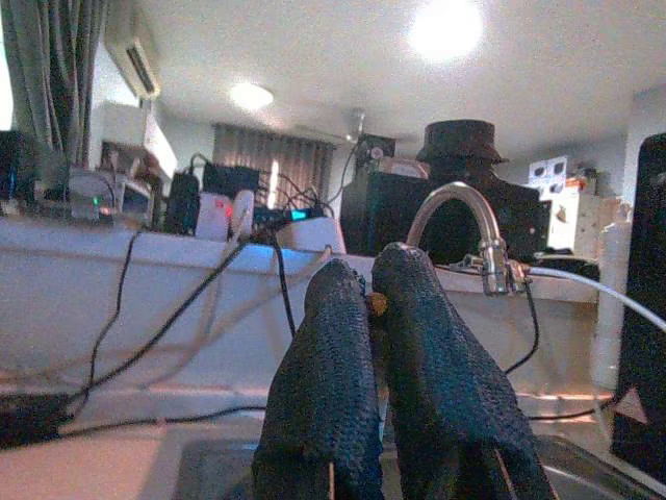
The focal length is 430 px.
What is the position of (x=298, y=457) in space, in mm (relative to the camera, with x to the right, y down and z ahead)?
(-5, 27, 56)

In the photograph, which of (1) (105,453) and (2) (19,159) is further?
(2) (19,159)

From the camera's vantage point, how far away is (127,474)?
0.423 m

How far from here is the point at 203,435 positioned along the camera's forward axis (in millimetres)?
506

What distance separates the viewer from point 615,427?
22.49 inches

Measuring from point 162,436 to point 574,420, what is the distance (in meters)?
0.618

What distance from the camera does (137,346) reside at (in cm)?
51.2

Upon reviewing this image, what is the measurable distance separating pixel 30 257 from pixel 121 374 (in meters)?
0.174

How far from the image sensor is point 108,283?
50.5cm

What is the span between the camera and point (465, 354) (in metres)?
0.066

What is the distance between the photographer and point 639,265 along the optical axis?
1.811 ft

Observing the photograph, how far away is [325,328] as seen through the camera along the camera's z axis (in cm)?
6.9

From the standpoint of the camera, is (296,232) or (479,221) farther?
(296,232)

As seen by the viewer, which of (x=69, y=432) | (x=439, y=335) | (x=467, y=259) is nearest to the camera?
(x=439, y=335)

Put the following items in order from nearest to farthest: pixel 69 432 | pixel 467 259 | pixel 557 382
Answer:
pixel 467 259 < pixel 69 432 < pixel 557 382

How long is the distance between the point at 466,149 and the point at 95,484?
70.2 centimetres

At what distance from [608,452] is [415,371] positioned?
680 mm

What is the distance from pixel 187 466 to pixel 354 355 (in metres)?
0.464

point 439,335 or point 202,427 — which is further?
point 202,427

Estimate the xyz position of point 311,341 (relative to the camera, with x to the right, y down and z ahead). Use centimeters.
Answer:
(-0.4, 1.4, 6.8)

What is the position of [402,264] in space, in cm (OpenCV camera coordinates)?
(1.4, 0.2, 8.9)

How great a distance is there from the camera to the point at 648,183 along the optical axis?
537mm

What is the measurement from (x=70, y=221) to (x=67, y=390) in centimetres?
20.1
